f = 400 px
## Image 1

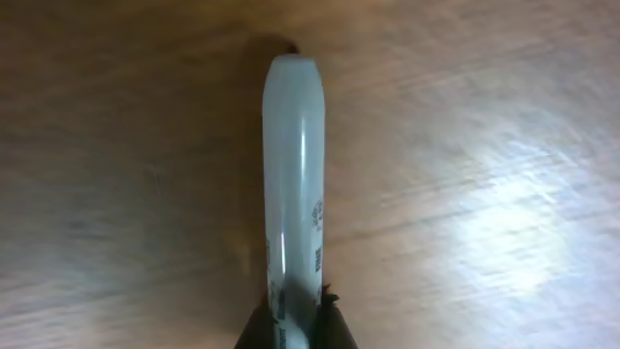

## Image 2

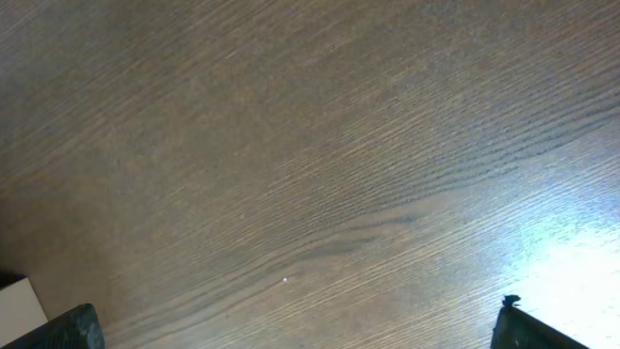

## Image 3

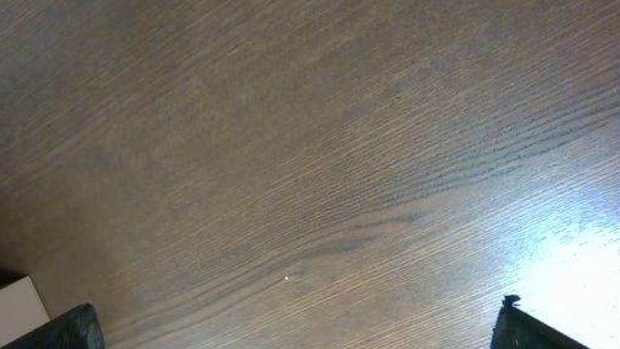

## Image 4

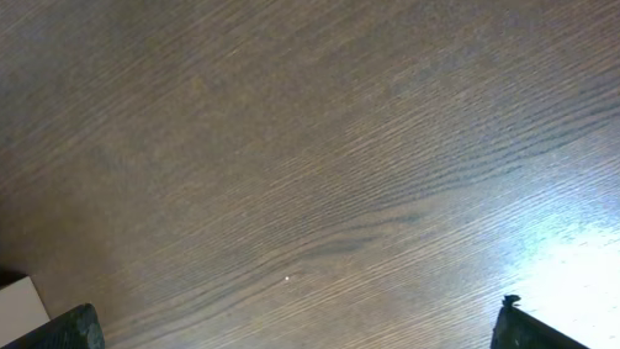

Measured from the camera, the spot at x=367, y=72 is 28 cm away.
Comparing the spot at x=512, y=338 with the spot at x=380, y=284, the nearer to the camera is the spot at x=512, y=338.
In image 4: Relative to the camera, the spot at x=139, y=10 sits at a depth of 29 cm.
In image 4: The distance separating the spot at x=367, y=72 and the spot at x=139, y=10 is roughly 17 cm.
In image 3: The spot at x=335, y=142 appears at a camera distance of 29 cm.
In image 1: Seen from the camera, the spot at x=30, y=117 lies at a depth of 7 cm.
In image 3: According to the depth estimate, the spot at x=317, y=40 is 28 cm from the camera.
